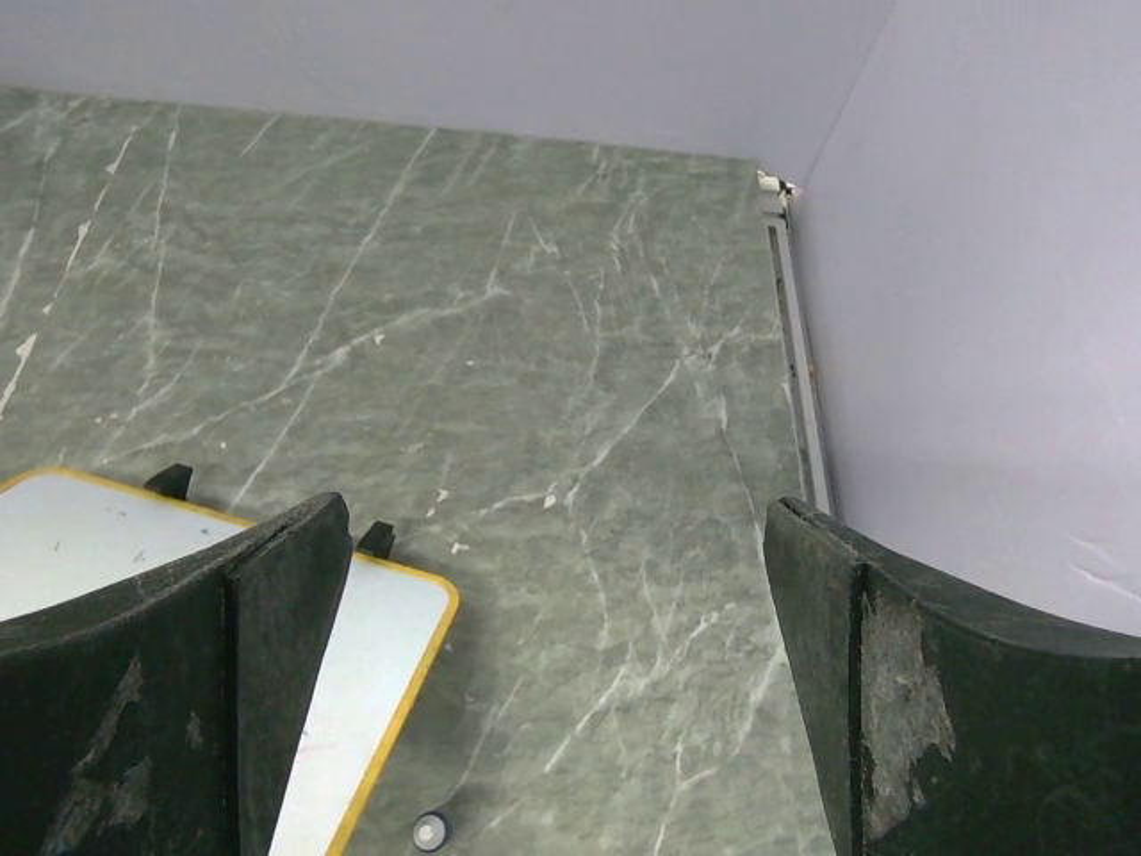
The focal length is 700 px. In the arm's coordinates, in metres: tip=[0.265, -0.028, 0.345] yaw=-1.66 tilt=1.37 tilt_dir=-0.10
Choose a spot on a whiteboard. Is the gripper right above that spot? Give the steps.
Whiteboard: pixel (81, 534)
Spot straight below the gripper: (529, 698)
Offset right in the picture ~ -0.274 m
Offset up in the picture ~ 0.081 m
Picture right, in the arm's axes = (cos(yaw), sin(yaw)) = (cos(-1.66), sin(-1.66)) = (-0.089, -0.996)
Picture up, in the arm's axes = (-sin(yaw), cos(yaw)) = (0.996, -0.089)
Move = offset right * picture right + offset up * picture up = -0.274 * (-0.089, -0.996) + 0.081 * (0.996, -0.089) = (0.105, 0.266) m
Target = tip + move = (0.265, -0.028) + (0.105, 0.266) = (0.370, 0.238) m
Distance to move = sqrt(0.105**2 + 0.266**2) = 0.286 m
Lined up (within 0.02 m)? 0.286 >= 0.02, so no
